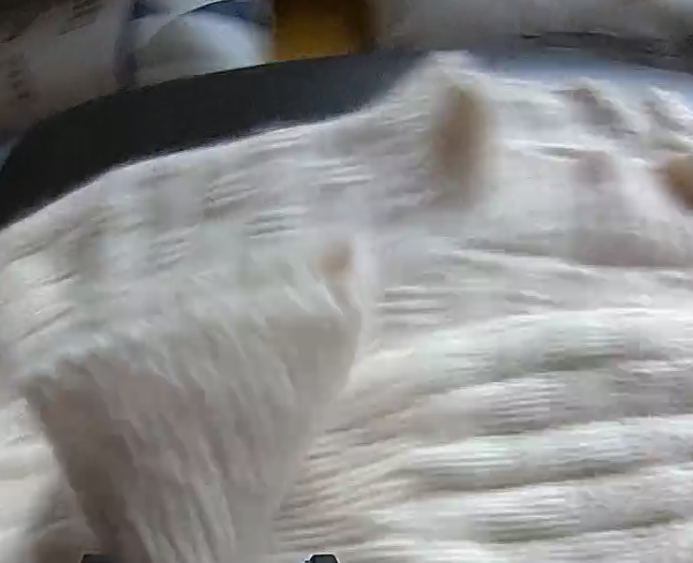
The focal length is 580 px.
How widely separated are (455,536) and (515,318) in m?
0.064

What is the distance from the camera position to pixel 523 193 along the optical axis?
185mm

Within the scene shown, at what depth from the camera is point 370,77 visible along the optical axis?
0.257 metres

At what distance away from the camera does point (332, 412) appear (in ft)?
0.484

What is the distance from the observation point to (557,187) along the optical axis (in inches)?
7.47

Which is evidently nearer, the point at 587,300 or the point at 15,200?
the point at 587,300

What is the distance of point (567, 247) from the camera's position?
0.173m

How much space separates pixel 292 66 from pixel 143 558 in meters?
0.235

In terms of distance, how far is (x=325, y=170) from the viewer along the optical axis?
0.192m

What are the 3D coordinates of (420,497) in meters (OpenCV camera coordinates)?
(0.019, 0.051, 0.133)

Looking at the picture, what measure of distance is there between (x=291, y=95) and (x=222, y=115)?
0.033 meters

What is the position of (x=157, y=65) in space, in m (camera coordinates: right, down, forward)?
(-0.162, -0.211, 0.499)

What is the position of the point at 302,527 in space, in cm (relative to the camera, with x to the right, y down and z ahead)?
(-0.9, 5.9, 13.0)

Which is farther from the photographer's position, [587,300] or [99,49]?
[99,49]

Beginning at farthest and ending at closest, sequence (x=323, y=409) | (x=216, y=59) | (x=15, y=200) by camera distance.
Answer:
1. (x=216, y=59)
2. (x=15, y=200)
3. (x=323, y=409)

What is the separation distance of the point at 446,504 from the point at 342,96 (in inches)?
7.12

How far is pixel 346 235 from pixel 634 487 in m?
0.109

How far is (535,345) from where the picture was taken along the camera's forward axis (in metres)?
0.155

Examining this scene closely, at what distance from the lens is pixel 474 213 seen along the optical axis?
17.9 centimetres

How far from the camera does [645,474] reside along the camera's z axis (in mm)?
130

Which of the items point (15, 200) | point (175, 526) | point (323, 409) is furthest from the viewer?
point (15, 200)

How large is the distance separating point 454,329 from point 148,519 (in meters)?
0.095

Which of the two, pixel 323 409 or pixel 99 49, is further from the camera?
pixel 99 49
